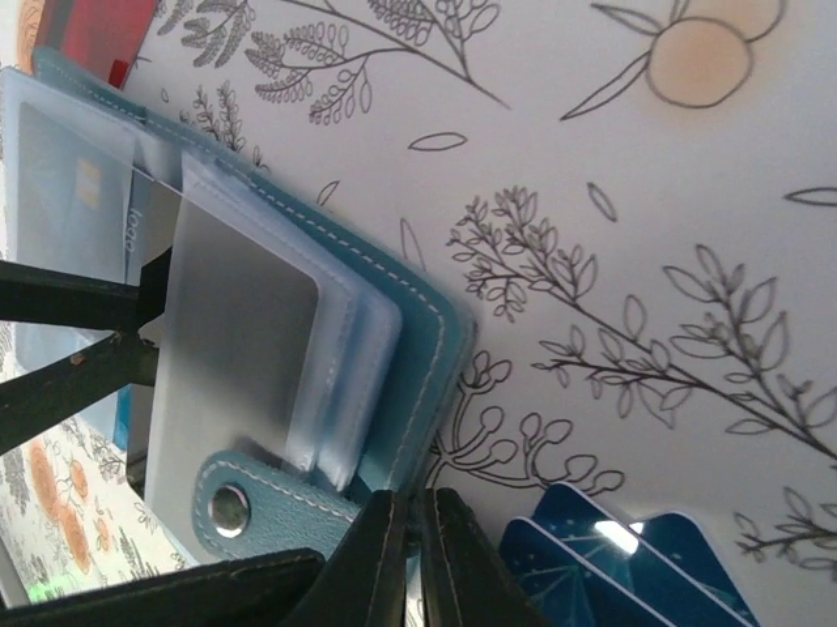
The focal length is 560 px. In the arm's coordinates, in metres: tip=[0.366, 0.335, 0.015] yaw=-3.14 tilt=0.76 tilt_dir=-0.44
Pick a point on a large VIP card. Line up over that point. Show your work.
Large VIP card: at (651, 554)
Going straight down, the gripper lands at: (425, 516)
Offset right in the picture: about 0.036 m
Offset up in the picture: about 0.005 m (measured parallel to the ground, though from here the point appears below the landing spot)
Picture right, in the arm's axes = (cos(yaw), sin(yaw)) = (cos(-3.14), sin(-3.14)) = (-1.000, -0.002)
Picture up, in the arm's axes = (-sin(yaw), cos(yaw)) = (0.002, -1.000)
Move = offset right * picture right + offset up * picture up = 0.036 * (-1.000, -0.002) + 0.005 * (0.002, -1.000) = (-0.036, -0.005) m
New position = tip + move = (0.366, 0.335) + (-0.036, -0.005) = (0.330, 0.330) m
Length of the move = sqrt((-0.036)^2 + (-0.005)^2) = 0.036 m
Lined up before the move (within 0.02 m)? 0.036 >= 0.02, so no
